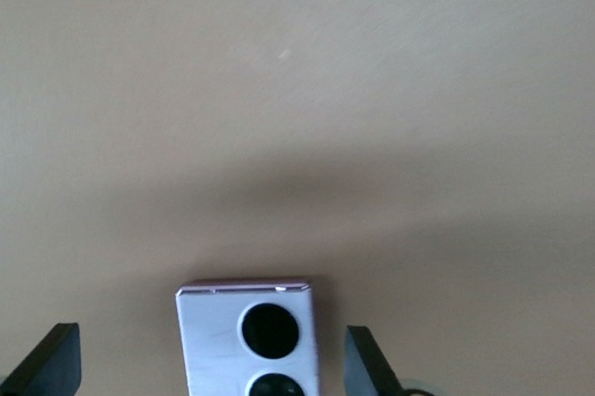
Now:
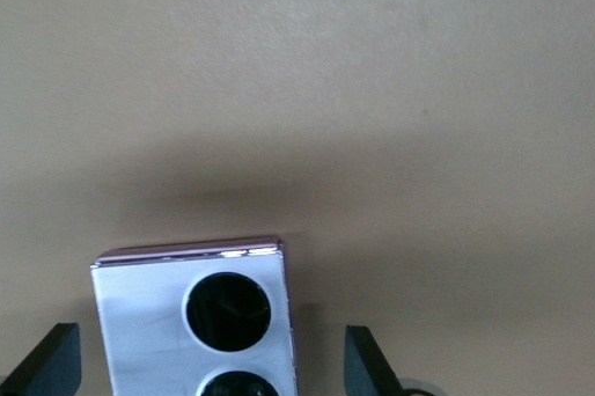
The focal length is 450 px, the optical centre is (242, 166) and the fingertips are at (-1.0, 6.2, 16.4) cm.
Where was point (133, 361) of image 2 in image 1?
[202, 362]
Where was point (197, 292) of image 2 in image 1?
[248, 315]
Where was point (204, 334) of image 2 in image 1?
[252, 345]
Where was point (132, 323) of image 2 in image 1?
[202, 335]
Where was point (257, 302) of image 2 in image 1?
[291, 323]
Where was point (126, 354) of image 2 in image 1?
[197, 357]
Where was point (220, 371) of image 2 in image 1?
[264, 372]
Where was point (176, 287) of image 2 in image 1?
[233, 312]
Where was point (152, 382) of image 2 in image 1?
[215, 377]
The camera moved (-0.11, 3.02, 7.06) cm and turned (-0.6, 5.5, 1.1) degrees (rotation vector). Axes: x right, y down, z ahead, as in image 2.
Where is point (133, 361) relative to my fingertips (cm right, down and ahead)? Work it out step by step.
Same point in image 1: (202, 362)
Lens distortion: small
With the camera's turn undone = (202, 362) rotated by (0.6, -5.5, -1.1) degrees = (162, 360)
Parallax in x = 162 - 133 = 29 px
Pixels from centre = 162 - 242 = -80 px
Depth = (focal length × move right - pixels from centre × move ahead) / parallax = (450 × (-0.11) - (-80) × 7.06) / 29 = (-49.5 - (-564.8)) / 29 = 515.3 / 29 = 17.8 cm
Right of the camera = (x - centre x) × depth / focal length = (133 - 242) × 17.8 / 450 = -4.3 cm
Down from the camera = (y - centre y) × depth / focal length = (361 - 166) × 17.8 / 450 = 7.7 cm
Offset = (right, down, depth) - fingertips = (-4.3, 7.7, 17.8) - (-1.0, 6.2, 16.4) = (-3.3, 1.5, 1.4) cm
Between the fingers? maybe
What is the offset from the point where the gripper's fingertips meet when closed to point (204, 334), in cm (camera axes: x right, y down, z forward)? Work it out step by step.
Same point in image 1: (252, 345)
Lens distortion: small
With the camera's turn undone = (252, 345) rotated by (0.6, -5.5, -1.1) degrees = (212, 340)
Parallax in x = 212 - 204 = 8 px, too small to triangulate
Estimated depth ≈ 17.0 cm
Right of the camera = (x - centre x) × depth / focal length = (204 - 242) × 17.0 / 450 = -1.4 cm
Down from the camera = (y - centre y) × depth / focal length = (334 - 166) × 17.0 / 450 = 6.3 cm
Offset = (right, down, depth) - fingertips = (-1.4, 6.3, 17.0) - (-1.0, 6.2, 16.4) = (-0.4, 0.1, 0.6) cm
Between the fingers? maybe
